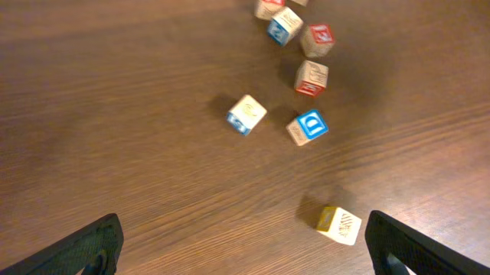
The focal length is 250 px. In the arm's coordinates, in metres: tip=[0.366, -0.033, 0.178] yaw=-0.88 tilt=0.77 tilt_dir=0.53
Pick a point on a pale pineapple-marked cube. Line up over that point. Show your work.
Pale pineapple-marked cube: pixel (317, 41)
Going straight down, the gripper lands at: (217, 219)
Error right in the image ≈ 0.120 m
Error up in the image ≈ 0.224 m
Image right, in the arm's axes = (cos(yaw), sin(yaw)) = (cos(-0.88), sin(-0.88)) = (0.637, -0.771)
Image up, in the arm's axes = (-sin(yaw), cos(yaw)) = (0.771, 0.637)
Move = error right · image right + error up · image up = 0.120 · (0.637, -0.771) + 0.224 · (0.771, 0.637) = (0.249, 0.050) m
Goal = tip + move = (0.366, -0.033) + (0.249, 0.050) = (0.615, 0.017) m
Distance to move = √(0.249² + 0.050²) = 0.254 m
Lined up before the move (within 0.02 m)? 0.254 ≥ 0.02, so no
